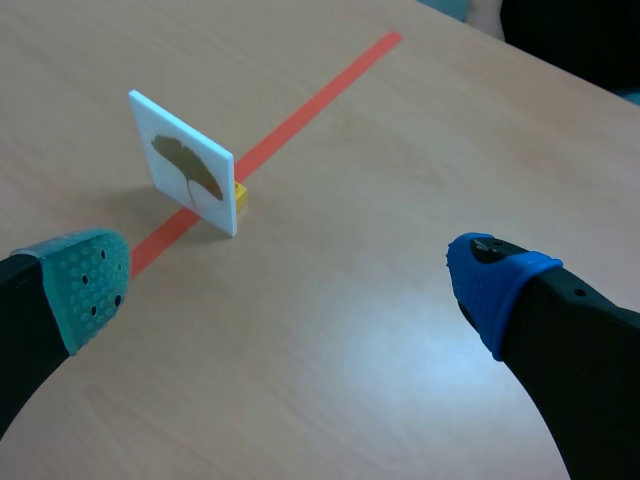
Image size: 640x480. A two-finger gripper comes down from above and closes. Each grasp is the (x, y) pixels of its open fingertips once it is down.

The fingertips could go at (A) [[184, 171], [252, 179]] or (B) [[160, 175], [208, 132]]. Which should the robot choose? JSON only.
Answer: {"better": "B", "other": "slips"}

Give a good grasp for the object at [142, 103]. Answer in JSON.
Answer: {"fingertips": [[124, 149], [218, 141]]}

